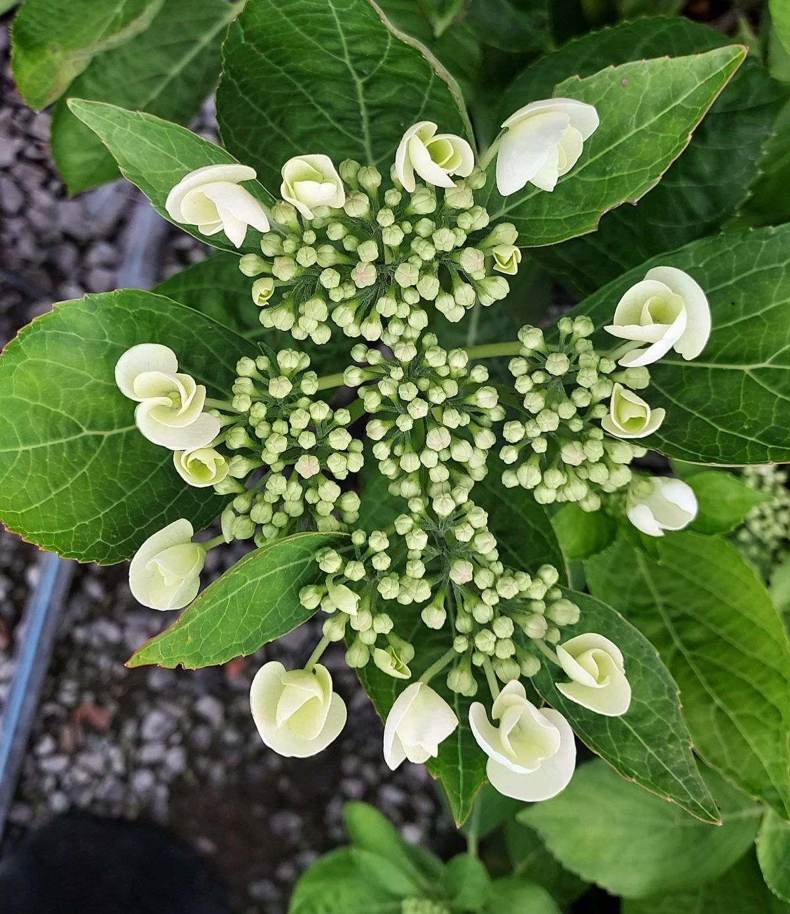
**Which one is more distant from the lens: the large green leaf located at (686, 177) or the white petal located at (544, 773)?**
The large green leaf.

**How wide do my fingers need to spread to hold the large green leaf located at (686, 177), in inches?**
2.8 in.

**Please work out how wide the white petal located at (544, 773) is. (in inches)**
0.7 in.

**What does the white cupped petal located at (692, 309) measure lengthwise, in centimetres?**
1.9 cm.

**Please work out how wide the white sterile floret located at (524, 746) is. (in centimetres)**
2.3 cm.

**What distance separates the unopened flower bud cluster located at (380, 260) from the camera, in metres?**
0.280 m.

